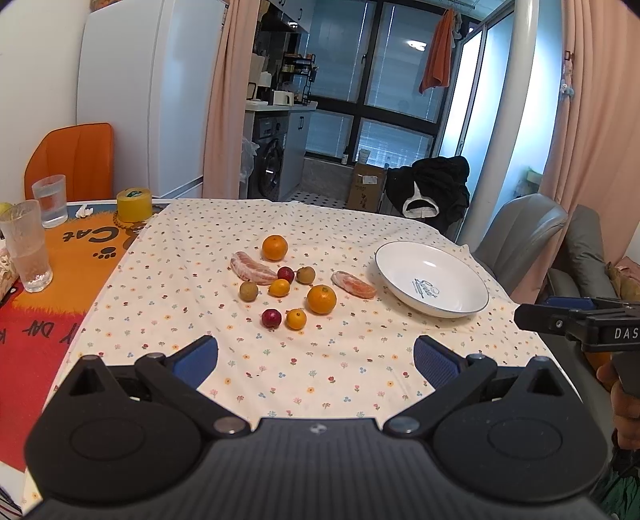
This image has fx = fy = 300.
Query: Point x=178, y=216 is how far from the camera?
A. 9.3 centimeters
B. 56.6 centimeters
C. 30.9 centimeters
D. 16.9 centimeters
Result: B. 56.6 centimeters
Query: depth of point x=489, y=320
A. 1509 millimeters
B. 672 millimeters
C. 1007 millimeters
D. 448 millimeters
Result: D. 448 millimeters
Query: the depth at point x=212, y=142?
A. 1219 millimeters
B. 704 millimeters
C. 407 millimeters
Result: A. 1219 millimeters
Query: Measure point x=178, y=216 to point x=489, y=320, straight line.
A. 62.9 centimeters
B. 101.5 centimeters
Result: A. 62.9 centimeters
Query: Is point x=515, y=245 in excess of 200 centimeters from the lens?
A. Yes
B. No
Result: B. No
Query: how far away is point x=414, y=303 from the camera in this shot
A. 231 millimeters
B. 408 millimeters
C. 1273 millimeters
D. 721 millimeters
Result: B. 408 millimeters
